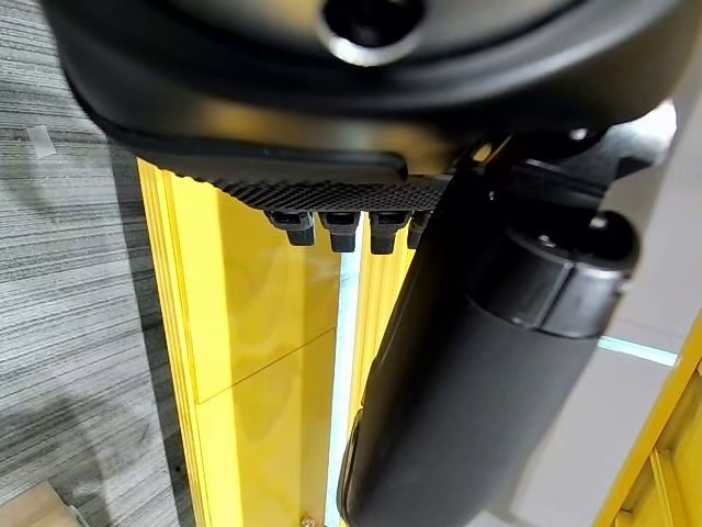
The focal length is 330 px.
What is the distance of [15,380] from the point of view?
0.56 meters

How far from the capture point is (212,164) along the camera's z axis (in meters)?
0.06

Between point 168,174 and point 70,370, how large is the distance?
43.8 centimetres

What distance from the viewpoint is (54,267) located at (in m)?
0.56

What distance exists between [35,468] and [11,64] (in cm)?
68.0

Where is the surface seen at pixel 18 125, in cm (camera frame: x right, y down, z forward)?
(-49.9, -21.9, 47.0)

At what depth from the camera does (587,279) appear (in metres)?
0.06

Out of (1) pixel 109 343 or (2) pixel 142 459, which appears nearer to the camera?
(1) pixel 109 343

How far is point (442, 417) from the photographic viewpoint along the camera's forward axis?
7.4 cm

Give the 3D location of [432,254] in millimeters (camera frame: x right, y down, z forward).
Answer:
(14, -5, 69)

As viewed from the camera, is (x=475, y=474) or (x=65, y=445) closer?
(x=475, y=474)

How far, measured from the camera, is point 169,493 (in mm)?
919

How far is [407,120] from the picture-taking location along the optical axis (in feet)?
0.17

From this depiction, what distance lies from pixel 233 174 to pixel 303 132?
0.85 inches

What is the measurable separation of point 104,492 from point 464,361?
1022 mm

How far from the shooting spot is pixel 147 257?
681mm

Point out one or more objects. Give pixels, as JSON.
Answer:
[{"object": "bottom shelf board", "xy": [252, 331]}]
